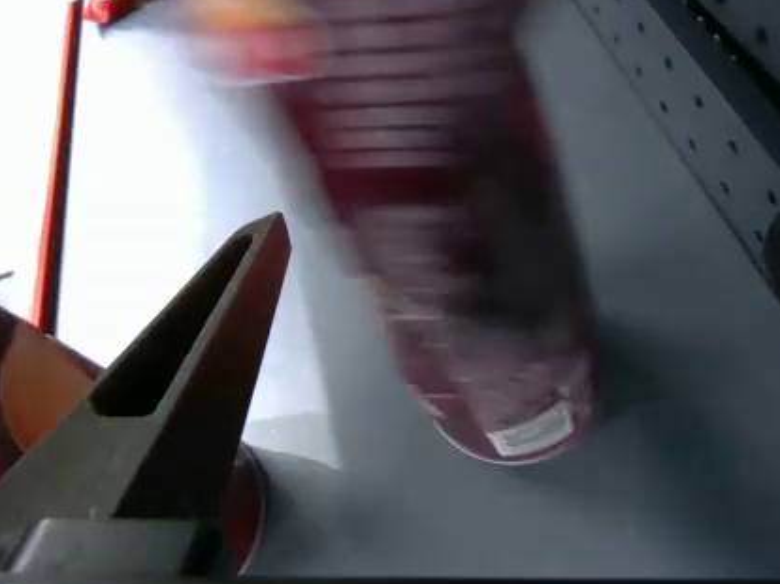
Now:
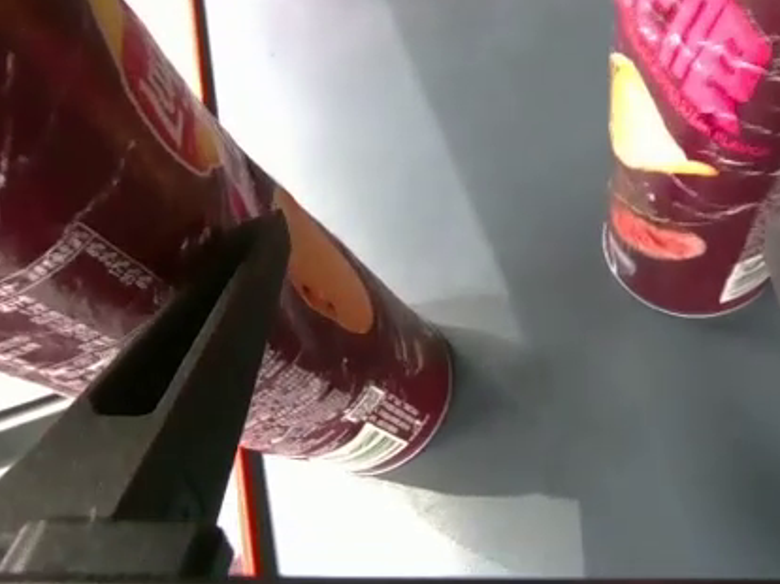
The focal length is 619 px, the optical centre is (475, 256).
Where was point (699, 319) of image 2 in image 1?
[523, 461]
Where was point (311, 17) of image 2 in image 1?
[184, 90]
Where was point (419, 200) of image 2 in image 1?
hidden
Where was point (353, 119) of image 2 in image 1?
[207, 206]
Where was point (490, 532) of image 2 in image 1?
out of view
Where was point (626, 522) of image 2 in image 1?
out of view
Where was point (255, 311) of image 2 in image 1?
on the gripper
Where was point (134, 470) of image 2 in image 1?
on the gripper
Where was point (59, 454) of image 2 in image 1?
on the gripper
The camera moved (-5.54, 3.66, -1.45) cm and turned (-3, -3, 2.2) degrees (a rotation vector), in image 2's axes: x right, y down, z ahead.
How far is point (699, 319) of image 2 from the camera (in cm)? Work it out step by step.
Match in image 1: (523, 461)
Lens distortion: small
Without the rotation = (523, 461) rotated by (3, 3, -2.2) degrees = (562, 424)
Parallax in x = 562 - 699 = -137 px
Pixels from centre = 562 - 475 = 87 px
Depth = (focal length × move right - pixels from centre × move ahead) / parallax = (619 × (-5.54) - 87 × (-1.45)) / (-137) = (-3429.26 - (-126.15)) / (-137) = -3303.11 / (-137) = 24.1 cm
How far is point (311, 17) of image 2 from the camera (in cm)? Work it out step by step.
Match in image 1: (184, 90)
Lens distortion: small
Without the rotation = (184, 90) rotated by (3, 3, -2.2) degrees = (212, 70)
Parallax in x = 212 - 311 = -99 px
Pixels from centre = 212 - 475 = -263 px
Depth = (focal length × move right - pixels from centre × move ahead) / parallax = (619 × (-5.54) - (-263) × (-1.45)) / (-99) = (-3429.26 - 381.35) / (-99) = -3810.61 / (-99) = 38.5 cm
